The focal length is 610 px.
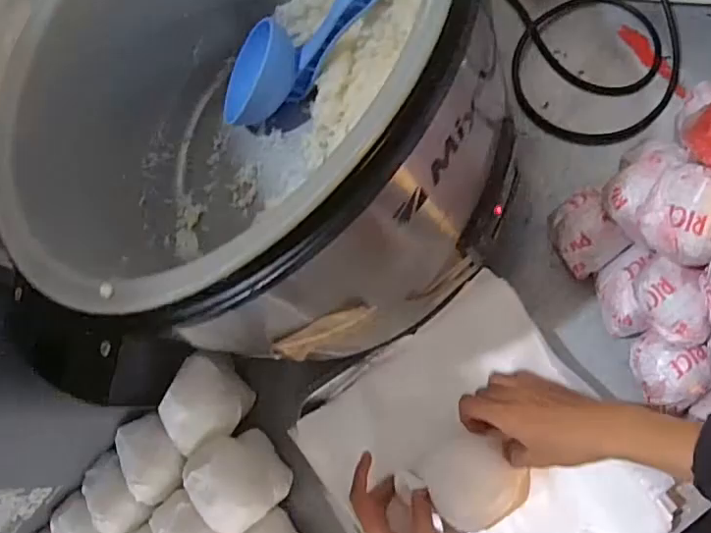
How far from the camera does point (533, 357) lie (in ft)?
1.66

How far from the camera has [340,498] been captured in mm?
561

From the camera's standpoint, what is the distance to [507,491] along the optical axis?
489mm

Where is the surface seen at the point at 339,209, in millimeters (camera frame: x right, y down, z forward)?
(-8, -27, 297)

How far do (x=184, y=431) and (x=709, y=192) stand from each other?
0.51m

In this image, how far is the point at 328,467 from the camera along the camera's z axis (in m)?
0.57

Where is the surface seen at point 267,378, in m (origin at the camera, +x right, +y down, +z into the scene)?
(-0.097, 0.112, 0.629)

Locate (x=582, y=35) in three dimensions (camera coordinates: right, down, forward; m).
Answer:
(0.230, -0.259, 0.599)

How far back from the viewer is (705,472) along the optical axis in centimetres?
35.1

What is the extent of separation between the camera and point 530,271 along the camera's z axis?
1.841ft

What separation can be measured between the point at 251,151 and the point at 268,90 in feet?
0.22

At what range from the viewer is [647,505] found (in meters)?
0.44

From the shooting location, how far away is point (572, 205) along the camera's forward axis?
509 mm

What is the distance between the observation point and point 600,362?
0.51 m
